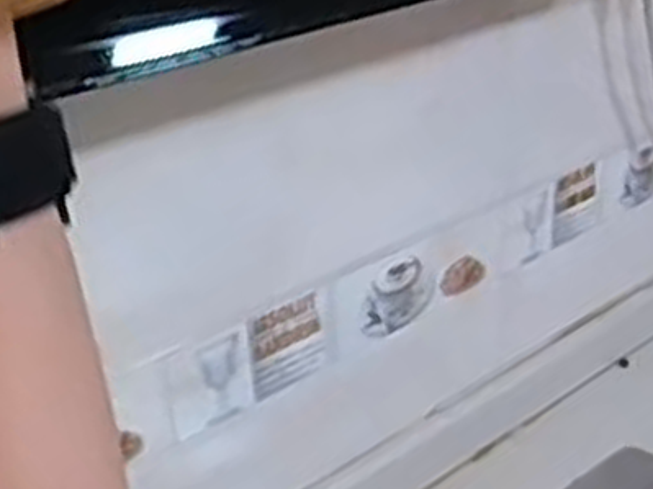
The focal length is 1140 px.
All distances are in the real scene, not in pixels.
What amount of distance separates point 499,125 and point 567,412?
1.044 ft

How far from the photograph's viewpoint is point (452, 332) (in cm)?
96.1

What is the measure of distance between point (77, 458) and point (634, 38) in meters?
0.831

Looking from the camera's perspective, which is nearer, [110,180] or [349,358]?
[110,180]

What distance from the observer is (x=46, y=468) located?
0.815 feet

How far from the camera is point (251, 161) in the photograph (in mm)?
776

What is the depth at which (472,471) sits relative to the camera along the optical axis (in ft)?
3.284

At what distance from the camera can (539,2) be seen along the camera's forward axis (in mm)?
882

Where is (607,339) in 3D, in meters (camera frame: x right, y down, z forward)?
(0.284, 0.095, 1.132)

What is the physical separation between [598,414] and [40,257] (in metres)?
0.883

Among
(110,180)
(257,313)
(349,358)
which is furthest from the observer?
(349,358)

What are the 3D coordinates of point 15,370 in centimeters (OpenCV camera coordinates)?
(-6.2, 2.6, 24.7)

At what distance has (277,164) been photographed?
2.579 feet

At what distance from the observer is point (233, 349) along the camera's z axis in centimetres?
79.3

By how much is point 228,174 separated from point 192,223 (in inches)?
1.56

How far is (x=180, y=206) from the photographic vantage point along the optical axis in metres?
0.756

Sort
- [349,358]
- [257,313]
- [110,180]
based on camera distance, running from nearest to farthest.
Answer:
[110,180] < [257,313] < [349,358]

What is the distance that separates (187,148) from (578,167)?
403mm

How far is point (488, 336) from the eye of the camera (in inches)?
39.42

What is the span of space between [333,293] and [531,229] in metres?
0.227

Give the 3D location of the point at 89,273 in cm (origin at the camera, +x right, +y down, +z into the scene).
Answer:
(-13.9, 1.9, 72.9)
